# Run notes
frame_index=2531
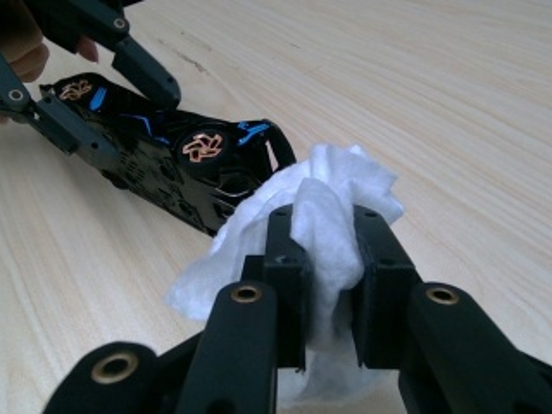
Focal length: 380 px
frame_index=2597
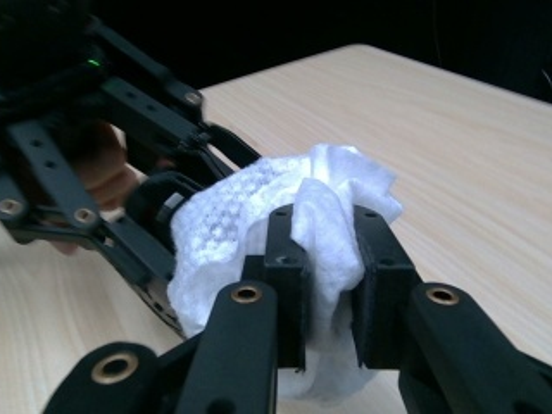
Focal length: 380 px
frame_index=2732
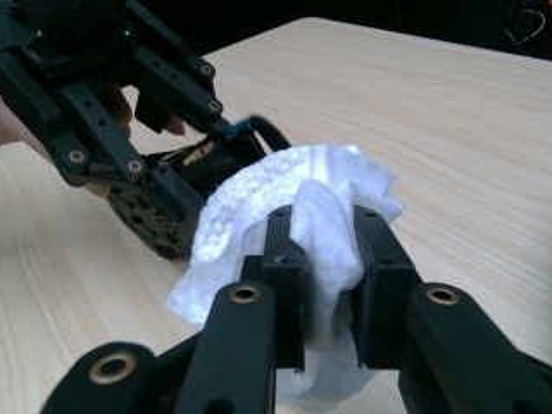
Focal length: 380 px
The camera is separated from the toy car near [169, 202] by 166 mm.
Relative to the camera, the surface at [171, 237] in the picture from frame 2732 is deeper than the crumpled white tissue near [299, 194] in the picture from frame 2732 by 119 mm.
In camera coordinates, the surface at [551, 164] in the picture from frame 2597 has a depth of 335 mm.
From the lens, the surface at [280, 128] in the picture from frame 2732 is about 369 mm away.
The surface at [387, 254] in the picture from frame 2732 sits 76 mm from the camera.
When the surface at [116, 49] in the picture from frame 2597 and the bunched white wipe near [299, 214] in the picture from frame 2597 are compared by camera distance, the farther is the surface at [116, 49] in the picture from frame 2597.
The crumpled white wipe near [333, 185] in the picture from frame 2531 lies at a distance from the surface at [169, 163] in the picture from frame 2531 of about 87 mm.
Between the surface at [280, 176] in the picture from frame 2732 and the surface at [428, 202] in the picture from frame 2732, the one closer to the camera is the surface at [280, 176] in the picture from frame 2732.
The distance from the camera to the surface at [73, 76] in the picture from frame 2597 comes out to 147 mm.
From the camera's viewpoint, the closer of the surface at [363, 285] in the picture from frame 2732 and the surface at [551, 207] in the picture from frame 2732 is the surface at [363, 285] in the picture from frame 2732.
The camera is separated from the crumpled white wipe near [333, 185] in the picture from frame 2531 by 104 mm.
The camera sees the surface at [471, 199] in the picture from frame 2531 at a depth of 201 mm.
